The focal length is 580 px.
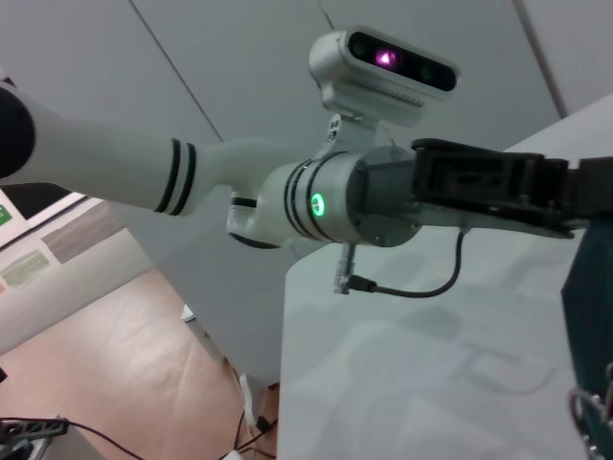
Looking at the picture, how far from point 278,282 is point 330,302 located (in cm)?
82.9

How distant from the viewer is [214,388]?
190.3cm

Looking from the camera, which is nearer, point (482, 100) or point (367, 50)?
point (367, 50)

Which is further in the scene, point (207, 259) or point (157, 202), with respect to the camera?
point (207, 259)

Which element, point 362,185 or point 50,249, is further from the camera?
point 50,249

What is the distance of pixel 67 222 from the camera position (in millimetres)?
2797

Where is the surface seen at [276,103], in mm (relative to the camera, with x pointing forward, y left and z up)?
(1136, 72, 252)

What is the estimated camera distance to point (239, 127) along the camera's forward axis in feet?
3.78

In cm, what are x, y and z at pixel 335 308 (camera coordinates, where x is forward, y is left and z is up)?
(54.3, -2.1, -7.2)

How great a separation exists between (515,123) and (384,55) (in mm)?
949

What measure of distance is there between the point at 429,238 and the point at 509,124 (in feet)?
2.38

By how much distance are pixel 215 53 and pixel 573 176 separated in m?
0.98

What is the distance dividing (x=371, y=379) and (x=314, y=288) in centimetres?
18.7

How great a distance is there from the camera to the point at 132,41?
1074mm

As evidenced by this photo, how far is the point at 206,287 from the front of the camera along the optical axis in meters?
1.38

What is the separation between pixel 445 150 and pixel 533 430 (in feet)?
0.59

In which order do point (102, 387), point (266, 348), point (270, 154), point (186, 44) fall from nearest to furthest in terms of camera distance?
1. point (270, 154)
2. point (186, 44)
3. point (266, 348)
4. point (102, 387)

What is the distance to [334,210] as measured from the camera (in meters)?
0.32

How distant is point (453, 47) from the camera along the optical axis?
112.5cm

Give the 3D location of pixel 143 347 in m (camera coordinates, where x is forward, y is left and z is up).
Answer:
(2.415, 0.704, -0.479)

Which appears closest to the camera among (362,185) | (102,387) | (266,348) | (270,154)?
(362,185)

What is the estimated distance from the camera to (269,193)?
0.39 metres

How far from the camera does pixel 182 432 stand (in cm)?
178.7
